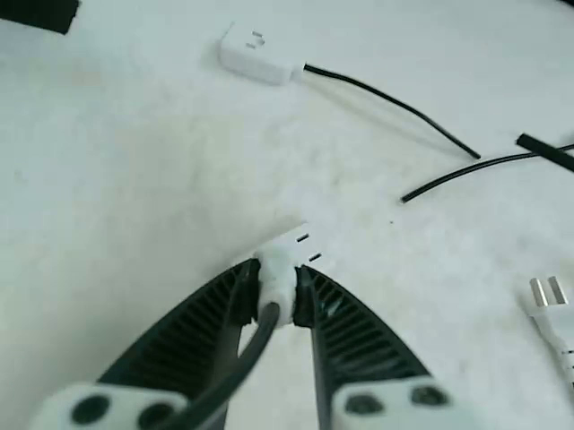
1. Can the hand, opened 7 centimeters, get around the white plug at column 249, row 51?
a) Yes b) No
a
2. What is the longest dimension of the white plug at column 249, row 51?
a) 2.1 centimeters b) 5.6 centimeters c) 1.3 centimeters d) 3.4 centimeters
b
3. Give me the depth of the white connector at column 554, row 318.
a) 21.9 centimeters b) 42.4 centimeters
a
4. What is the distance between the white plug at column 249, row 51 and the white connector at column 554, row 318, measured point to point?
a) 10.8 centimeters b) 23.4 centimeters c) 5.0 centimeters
b
